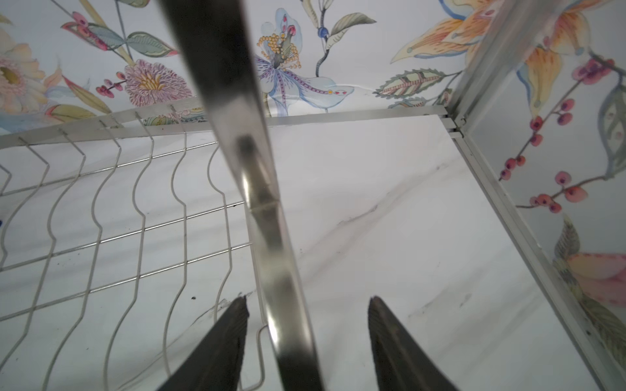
camera-nearest of pixel (329, 94) and pixel (459, 323) - Pixel (459, 323).
pixel (459, 323)–pixel (111, 289) distance - 0.31m.
pixel (424, 216) camera distance - 0.24m.
point-to-point distance pixel (424, 216)–pixel (167, 101) - 0.39m.
measured depth of pixel (167, 101) - 0.33m.
pixel (111, 289) z distance from camera - 0.21m.
pixel (507, 167) camera distance - 0.30m.
real distance pixel (507, 167) to pixel (470, 360) - 0.25m.
